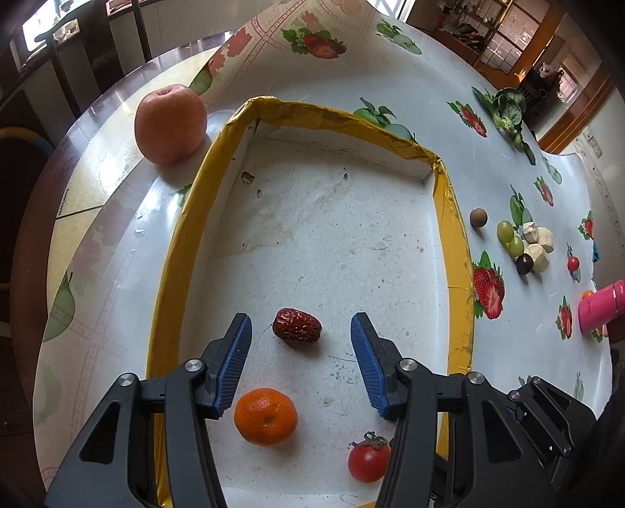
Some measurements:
Turning the picture a quarter turn counterclockwise, is the mandarin at <266, 416> then below or above the brown longan?
A) above
B) below
Answer: B
Suppose a pointer is wrongly resting on the brown longan instead of the mandarin at <266, 416>. To fix it, should it slide right or left in the picture?
A) right
B) left
Answer: B
Using a depth slice that isolates whichever of the brown longan and the mandarin at <266, 416> is nearer, would the slice contain the mandarin at <266, 416>?
A) no
B) yes
Answer: B
If a waterline drawn on the image rose steadily from its bottom edge, which of the brown longan or the red date would it reach last?
A) the red date
B) the brown longan
Answer: B
Suppose the mandarin at <266, 416> were placed in the brown longan's spot. Would it appear smaller in the camera image than it does now?
A) no
B) yes
Answer: B
